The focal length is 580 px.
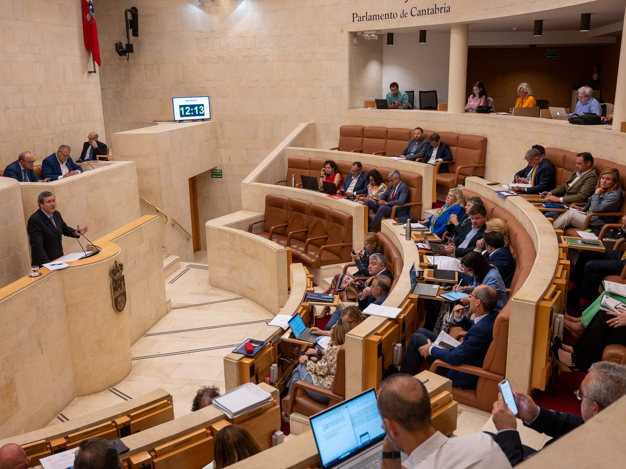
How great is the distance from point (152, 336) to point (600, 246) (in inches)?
242

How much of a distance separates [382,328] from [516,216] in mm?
3192

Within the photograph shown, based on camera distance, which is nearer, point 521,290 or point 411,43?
point 521,290

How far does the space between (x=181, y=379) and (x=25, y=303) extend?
2.12 meters

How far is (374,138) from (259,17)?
4137 millimetres

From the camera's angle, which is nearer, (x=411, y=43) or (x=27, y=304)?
(x=27, y=304)

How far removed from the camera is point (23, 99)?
10375 mm

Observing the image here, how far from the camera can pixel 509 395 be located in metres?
2.72

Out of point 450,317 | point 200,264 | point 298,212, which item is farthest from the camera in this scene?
point 200,264

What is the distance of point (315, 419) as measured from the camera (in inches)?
103

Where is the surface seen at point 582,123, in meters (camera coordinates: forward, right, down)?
(8.05, 3.78, -1.56)

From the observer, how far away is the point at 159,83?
14367mm

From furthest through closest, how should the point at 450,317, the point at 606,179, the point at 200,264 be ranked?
the point at 200,264 > the point at 606,179 > the point at 450,317

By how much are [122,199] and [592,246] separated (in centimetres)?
769

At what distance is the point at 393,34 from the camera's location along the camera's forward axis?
13.4m

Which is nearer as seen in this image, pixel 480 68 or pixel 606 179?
pixel 606 179

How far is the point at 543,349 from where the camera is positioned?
4.01 metres

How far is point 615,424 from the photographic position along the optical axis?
1.49 m

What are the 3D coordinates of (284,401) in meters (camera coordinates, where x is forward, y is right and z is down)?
(5.03, -0.24, 1.45)

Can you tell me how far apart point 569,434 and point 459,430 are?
2.70m

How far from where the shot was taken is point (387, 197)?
9006mm

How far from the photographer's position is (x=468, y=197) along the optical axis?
22.8ft

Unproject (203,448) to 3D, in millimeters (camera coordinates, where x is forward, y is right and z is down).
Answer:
(3470, -653, 1276)
